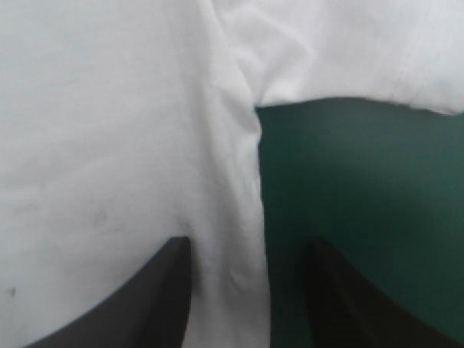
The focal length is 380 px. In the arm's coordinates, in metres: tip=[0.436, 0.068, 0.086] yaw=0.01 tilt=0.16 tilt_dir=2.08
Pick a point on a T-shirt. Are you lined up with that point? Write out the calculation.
T-shirt: at (115, 137)
Going straight down, the gripper lands at: (249, 263)
Offset right in the picture: about -0.042 m
Offset up in the picture: about 0.040 m
Picture right, in the arm's axes = (cos(yaw), sin(yaw)) = (cos(0.01), sin(0.01)) = (1.000, 0.010)
Picture up, in the arm's axes = (-sin(yaw), cos(yaw)) = (-0.010, 1.000)
Move = offset right * picture right + offset up * picture up = -0.042 * (1.000, 0.010) + 0.040 * (-0.010, 1.000) = (-0.042, 0.040) m
Goal = tip + move = (0.436, 0.068) + (-0.042, 0.040) = (0.394, 0.108) m
Length of the move = sqrt((-0.042)^2 + 0.040^2) = 0.058 m
Lined up (within 0.02 m)? 0.058 >= 0.02, so no
